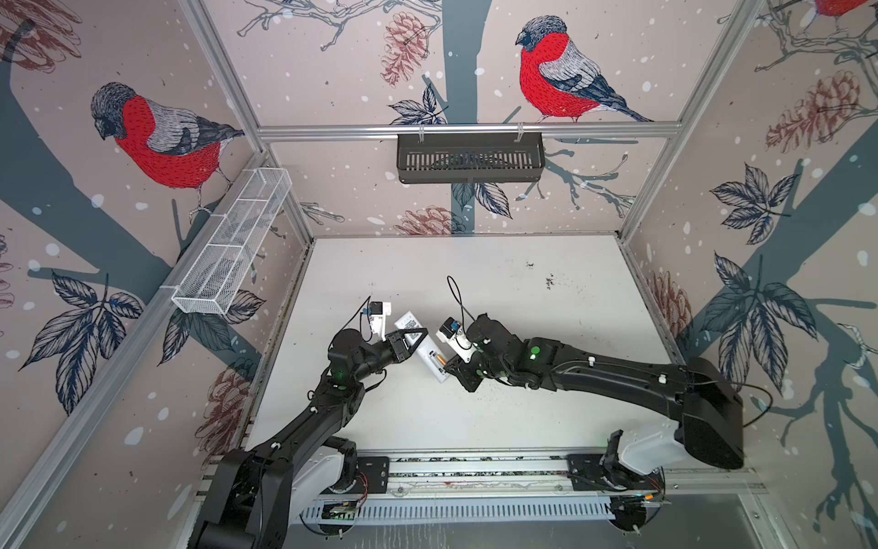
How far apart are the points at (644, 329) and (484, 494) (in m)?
0.653
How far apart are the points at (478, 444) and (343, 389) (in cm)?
36.6
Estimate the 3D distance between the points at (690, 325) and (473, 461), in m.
0.700
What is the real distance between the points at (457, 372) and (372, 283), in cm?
54.9
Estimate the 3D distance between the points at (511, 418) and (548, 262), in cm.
54.7
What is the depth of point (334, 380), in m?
0.680
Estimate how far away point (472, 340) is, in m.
0.603
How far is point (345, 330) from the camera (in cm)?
67.3
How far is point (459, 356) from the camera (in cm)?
68.7
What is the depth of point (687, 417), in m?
0.411
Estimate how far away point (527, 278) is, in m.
1.124
